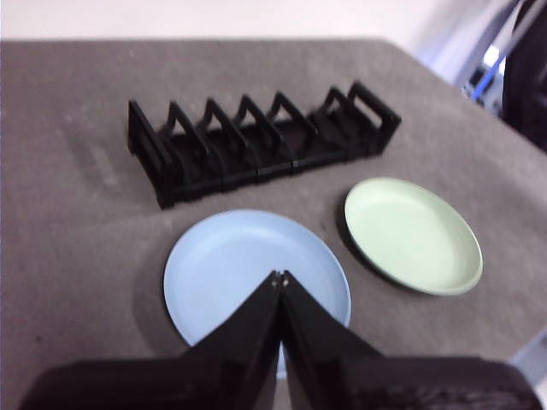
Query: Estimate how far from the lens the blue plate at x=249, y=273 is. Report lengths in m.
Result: 0.443 metres
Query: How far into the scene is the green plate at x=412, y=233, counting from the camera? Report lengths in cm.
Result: 56.1 centimetres
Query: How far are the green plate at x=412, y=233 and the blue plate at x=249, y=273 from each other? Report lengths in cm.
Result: 25.8 centimetres
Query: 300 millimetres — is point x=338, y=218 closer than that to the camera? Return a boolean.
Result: false
